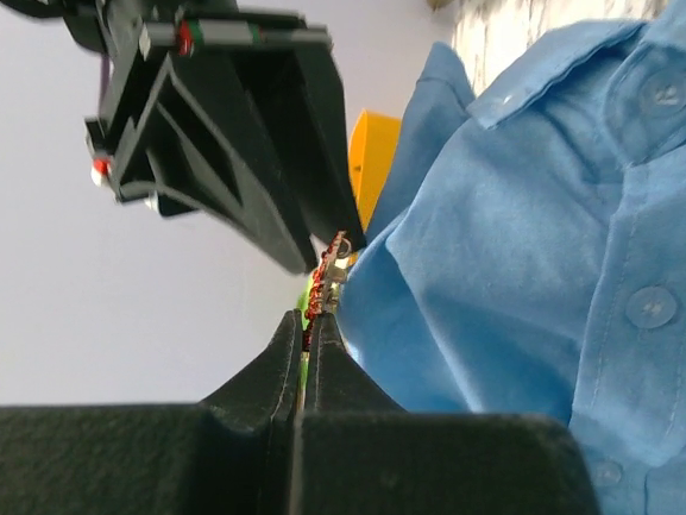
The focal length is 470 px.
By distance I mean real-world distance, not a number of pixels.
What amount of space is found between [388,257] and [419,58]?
1.742 feet

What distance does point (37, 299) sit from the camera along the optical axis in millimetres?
563

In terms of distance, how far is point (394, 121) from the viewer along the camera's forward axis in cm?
42.8

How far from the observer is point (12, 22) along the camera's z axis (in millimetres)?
527

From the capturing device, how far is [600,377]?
0.367 feet

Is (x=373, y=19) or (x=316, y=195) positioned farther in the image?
(x=373, y=19)

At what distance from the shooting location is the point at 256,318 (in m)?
0.62

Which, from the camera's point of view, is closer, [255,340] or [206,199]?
[206,199]

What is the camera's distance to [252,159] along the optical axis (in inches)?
5.96

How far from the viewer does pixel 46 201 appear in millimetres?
553

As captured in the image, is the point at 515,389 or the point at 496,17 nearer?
the point at 515,389

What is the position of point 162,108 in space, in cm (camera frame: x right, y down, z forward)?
(-6.3, -5.2, 16.1)

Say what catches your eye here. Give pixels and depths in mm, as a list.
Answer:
- flower ornament [326,278]: 141 mm

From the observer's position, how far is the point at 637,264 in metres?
0.11

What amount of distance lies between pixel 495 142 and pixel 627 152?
0.114 ft

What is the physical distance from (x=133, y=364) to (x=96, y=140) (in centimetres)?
46.7

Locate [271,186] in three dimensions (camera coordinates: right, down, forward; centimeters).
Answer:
(-2.3, -2.3, 15.2)

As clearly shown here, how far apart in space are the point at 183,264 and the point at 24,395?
259 millimetres
